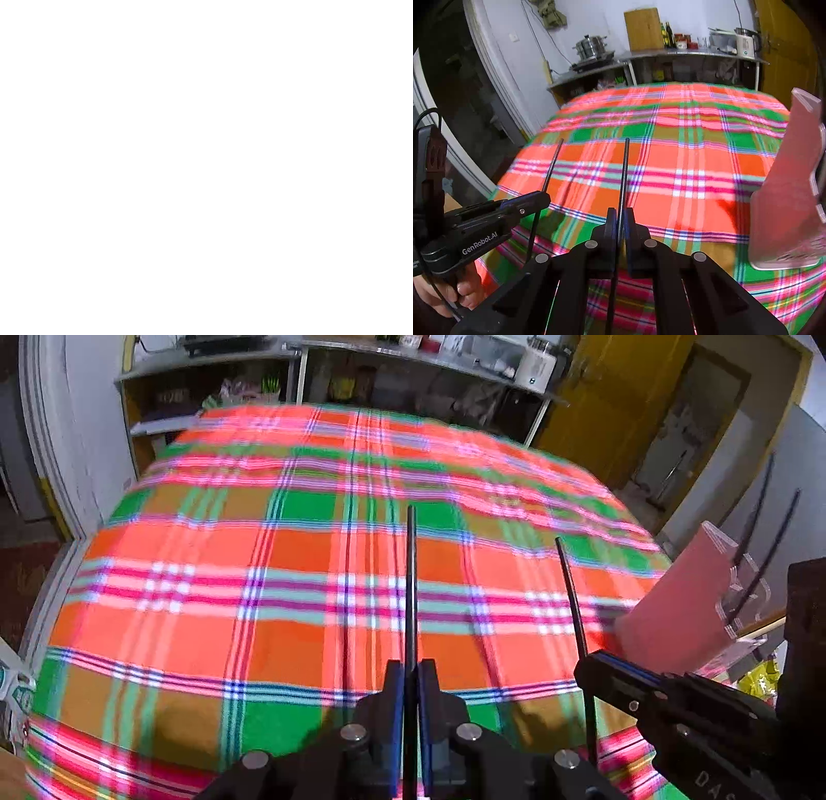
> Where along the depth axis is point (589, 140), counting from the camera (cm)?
29.0
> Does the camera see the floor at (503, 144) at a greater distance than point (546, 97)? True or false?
True.
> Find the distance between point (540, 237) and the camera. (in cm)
18.8
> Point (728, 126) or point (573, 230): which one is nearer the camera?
point (573, 230)
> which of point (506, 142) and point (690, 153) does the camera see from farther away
point (506, 142)
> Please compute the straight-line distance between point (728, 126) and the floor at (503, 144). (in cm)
293.7
